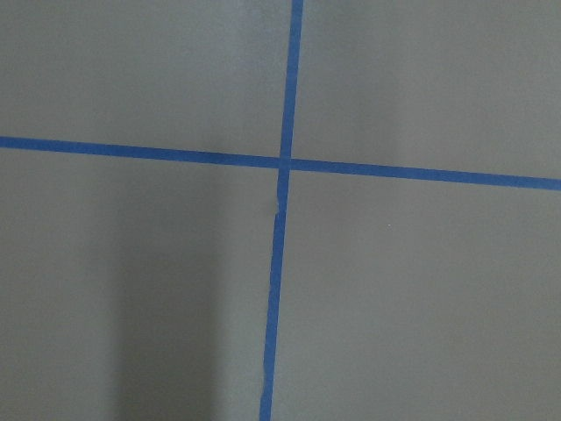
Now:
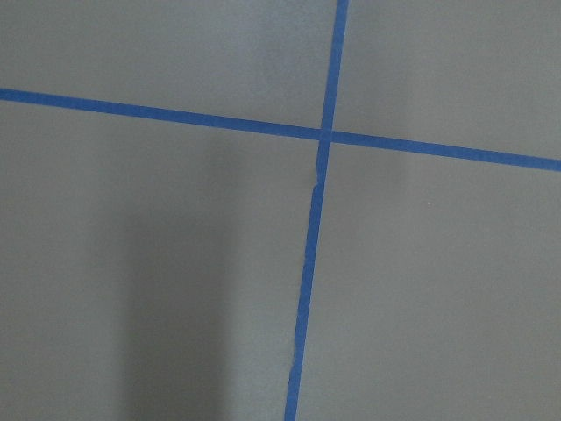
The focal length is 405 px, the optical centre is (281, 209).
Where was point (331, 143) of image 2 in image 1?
[291, 170]
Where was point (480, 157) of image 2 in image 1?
[437, 177]
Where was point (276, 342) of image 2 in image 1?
[246, 367]
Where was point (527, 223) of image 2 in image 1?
[487, 239]
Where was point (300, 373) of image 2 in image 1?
[270, 396]
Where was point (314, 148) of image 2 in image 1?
[274, 176]
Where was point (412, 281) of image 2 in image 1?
[376, 301]
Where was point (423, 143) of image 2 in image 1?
[381, 166]
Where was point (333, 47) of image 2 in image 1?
[288, 78]
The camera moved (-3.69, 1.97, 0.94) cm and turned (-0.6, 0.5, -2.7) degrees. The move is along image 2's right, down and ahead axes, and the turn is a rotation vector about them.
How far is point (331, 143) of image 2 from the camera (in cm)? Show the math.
Match in image 1: (291, 170)
Lens distortion: small
Corrected for the turn = (291, 170) rotated by (0.6, -0.5, 2.7) degrees = (289, 166)
Disparity in x = 289 - 331 = -42 px
Pixels from centre = 289 - 281 = 8 px
Depth = (focal length * move right - pixels from centre * move ahead) / disparity = (405 * (-3.69) - 8 * 0.94) / (-42) = (-1494.45 - 7.52) / (-42) = -1501.97 / (-42) = 35.8 cm
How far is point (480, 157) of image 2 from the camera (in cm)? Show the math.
Match in image 1: (437, 177)
Lens distortion: small
Corrected for the turn = (437, 177) rotated by (0.6, -0.5, 2.7) degrees = (435, 180)
Disparity in x = 435 - 480 = -45 px
Pixels from centre = 435 - 281 = 154 px
Depth = (focal length * move right - pixels from centre * move ahead) / disparity = (405 * (-3.69) - 154 * 0.94) / (-45) = (-1494.45 - 144.76) / (-45) = -1639.21 / (-45) = 36.4 cm
